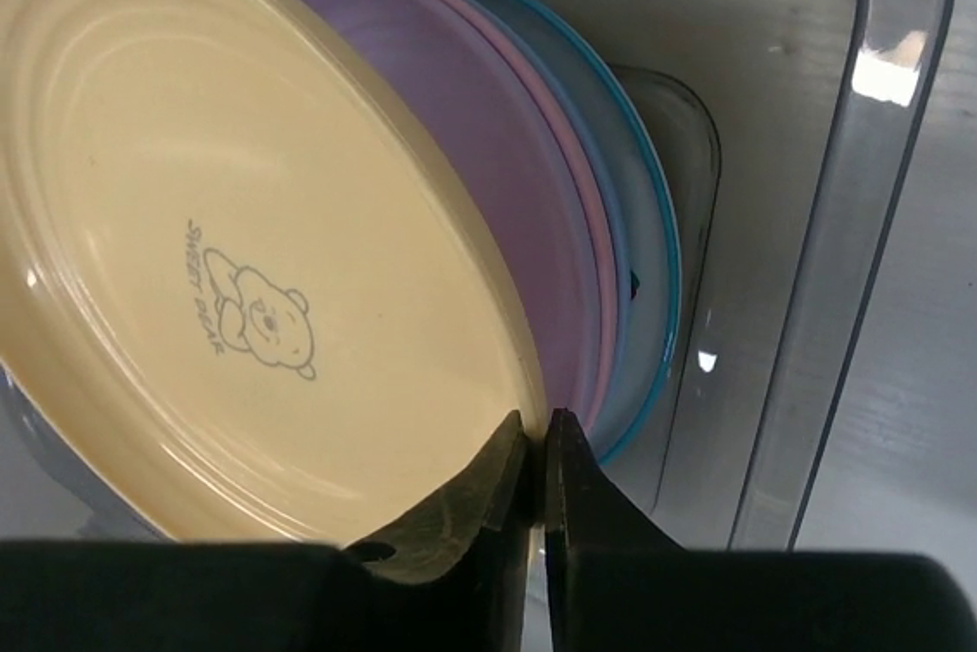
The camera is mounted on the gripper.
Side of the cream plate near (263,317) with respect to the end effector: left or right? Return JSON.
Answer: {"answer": "left"}
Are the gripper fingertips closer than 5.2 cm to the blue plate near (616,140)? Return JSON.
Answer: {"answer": false}
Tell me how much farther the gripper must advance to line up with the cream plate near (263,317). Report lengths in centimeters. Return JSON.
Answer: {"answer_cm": 3.7}
